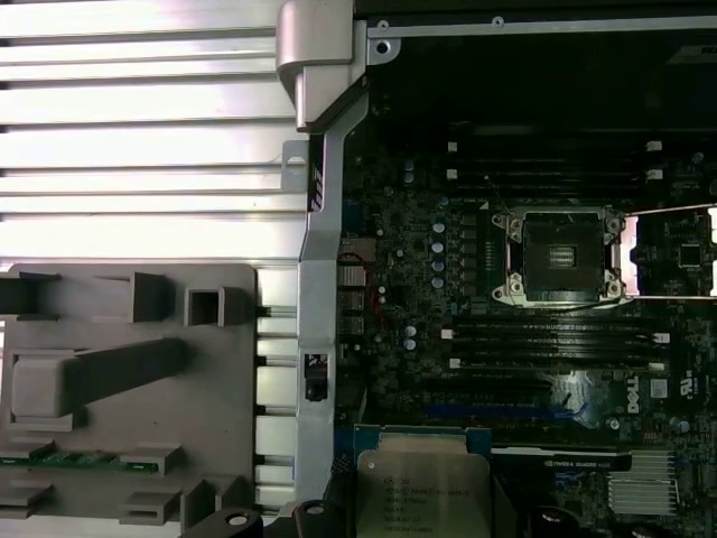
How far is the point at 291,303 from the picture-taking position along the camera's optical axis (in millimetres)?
359

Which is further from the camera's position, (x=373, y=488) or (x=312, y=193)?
(x=312, y=193)

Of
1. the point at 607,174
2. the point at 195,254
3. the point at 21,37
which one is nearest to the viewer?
the point at 607,174

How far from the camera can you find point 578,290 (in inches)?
12.65

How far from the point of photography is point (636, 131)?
0.322 m

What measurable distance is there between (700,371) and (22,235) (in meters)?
0.552

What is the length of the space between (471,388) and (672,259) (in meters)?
0.175

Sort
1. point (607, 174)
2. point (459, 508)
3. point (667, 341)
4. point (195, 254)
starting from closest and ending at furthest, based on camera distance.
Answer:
1. point (459, 508)
2. point (667, 341)
3. point (607, 174)
4. point (195, 254)

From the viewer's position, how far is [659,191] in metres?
0.323

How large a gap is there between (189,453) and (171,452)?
0.61 inches

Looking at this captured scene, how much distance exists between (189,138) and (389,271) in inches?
8.06

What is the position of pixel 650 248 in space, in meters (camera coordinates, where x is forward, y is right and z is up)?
(0.321, 0.213, 0.019)

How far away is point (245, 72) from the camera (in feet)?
1.221

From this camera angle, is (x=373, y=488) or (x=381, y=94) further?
(x=381, y=94)

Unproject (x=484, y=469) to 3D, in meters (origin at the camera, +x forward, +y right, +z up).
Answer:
(0.131, 0.037, -0.058)

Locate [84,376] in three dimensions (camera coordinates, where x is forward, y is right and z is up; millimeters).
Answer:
(240, -150, -56)

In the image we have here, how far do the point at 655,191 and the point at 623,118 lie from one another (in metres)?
0.062

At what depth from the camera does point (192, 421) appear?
1.162 feet

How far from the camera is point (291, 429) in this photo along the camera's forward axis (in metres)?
0.353

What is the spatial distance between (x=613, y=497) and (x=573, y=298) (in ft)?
0.466

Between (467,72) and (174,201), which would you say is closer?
(467,72)

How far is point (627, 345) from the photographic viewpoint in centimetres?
31.5

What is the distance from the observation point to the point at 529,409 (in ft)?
1.050
